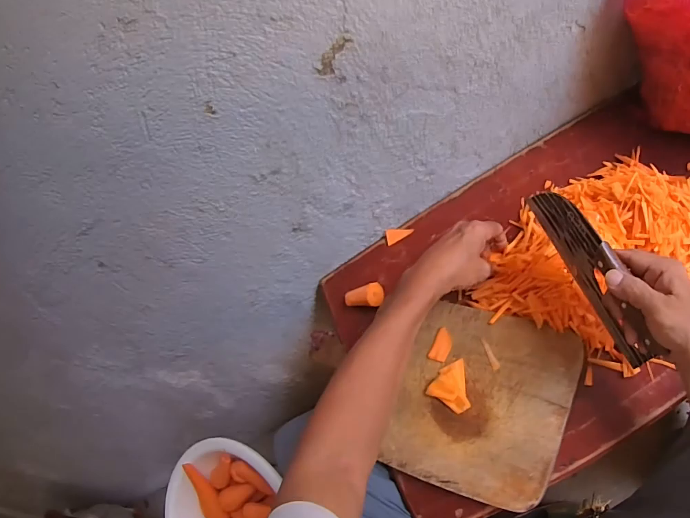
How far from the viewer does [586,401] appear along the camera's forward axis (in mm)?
430

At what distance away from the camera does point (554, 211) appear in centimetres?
41.6

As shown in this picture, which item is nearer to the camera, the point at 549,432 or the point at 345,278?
the point at 549,432

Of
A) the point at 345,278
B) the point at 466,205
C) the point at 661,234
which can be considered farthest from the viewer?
the point at 345,278

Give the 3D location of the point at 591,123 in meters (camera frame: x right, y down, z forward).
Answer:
(0.382, -0.222, 0.563)

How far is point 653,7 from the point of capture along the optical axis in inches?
15.33

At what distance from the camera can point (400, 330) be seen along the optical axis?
457 millimetres

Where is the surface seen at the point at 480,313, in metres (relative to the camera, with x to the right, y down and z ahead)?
(0.174, 0.071, 0.523)

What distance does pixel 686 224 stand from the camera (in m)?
0.400

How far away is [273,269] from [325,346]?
0.489 feet

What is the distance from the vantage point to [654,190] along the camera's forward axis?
40.3 centimetres

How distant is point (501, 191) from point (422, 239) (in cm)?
14.3

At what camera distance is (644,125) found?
51.4 cm

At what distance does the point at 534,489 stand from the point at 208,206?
542 mm

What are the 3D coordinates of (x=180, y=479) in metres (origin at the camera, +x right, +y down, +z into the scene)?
(-0.340, 0.399, 0.676)

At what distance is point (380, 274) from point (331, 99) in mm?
289

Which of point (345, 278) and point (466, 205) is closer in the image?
point (466, 205)

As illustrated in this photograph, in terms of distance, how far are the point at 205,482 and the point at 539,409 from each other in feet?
1.992

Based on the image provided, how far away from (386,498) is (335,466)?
0.635 feet

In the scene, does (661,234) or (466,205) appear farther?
(466,205)

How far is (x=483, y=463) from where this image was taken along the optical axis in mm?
442

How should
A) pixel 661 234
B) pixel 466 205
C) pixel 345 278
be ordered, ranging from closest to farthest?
pixel 661 234 → pixel 466 205 → pixel 345 278

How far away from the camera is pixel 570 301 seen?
1.435 feet
